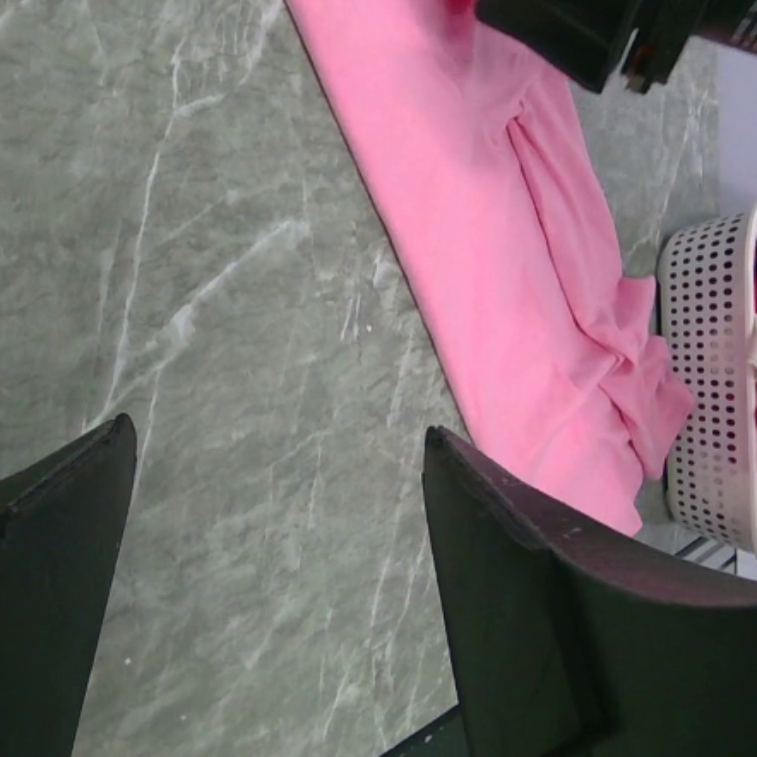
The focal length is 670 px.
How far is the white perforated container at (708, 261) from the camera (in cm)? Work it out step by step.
True span ≈ 29.5 cm
Opposite edges: (700, 531), (728, 217)
Span in the image = √((728 - 700)² + (531 - 217)²) = 315 px
Depth = focal length × true span / span in the image = 670 × 29.5 / 315 = 62.7 cm
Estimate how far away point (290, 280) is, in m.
0.344
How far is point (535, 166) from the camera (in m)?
0.479
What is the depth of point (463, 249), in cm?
42.9
